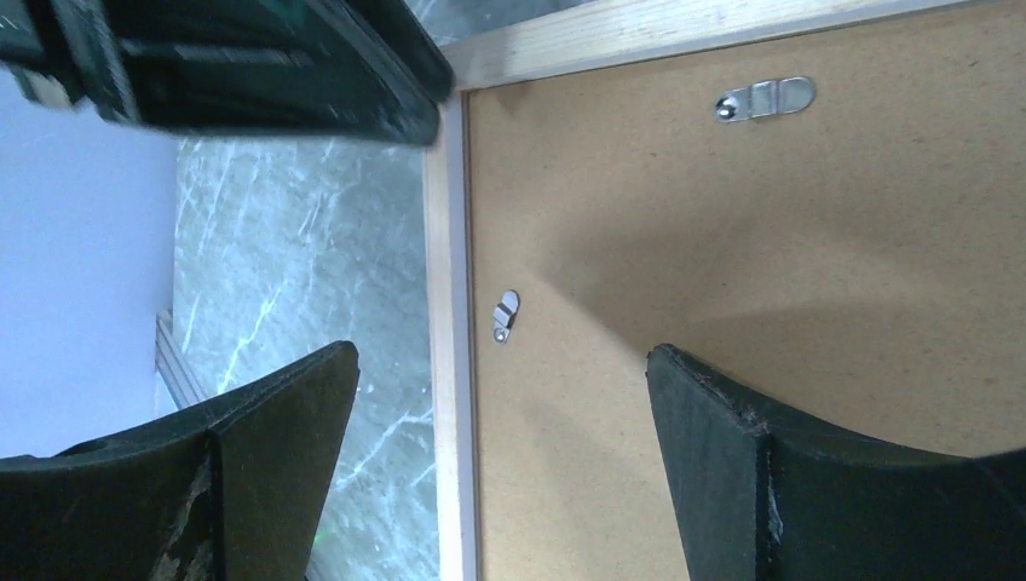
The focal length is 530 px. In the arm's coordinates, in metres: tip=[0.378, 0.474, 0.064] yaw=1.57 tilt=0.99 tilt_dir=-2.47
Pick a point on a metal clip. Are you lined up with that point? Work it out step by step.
Metal clip: pixel (782, 96)
Spot straight below the gripper: (578, 332)
Offset right in the picture ≈ 0.060 m
Offset up in the picture ≈ 0.067 m
Picture right, in the arm's axes = (cos(yaw), sin(yaw)) = (cos(1.57), sin(1.57)) = (0.001, 1.000)
Picture up, in the arm's axes = (-sin(yaw), cos(yaw)) = (-1.000, 0.001)
Move = offset right × picture right + offset up × picture up = 0.060 × (0.001, 1.000) + 0.067 × (-1.000, 0.001) = (-0.067, 0.060) m
Goal = tip + move = (0.378, 0.474) + (-0.067, 0.060) = (0.311, 0.534) m
Distance to move = √((-0.067)² + 0.060²) = 0.090 m
Lined up (within 0.02 m)? 0.090 ≥ 0.02, so no
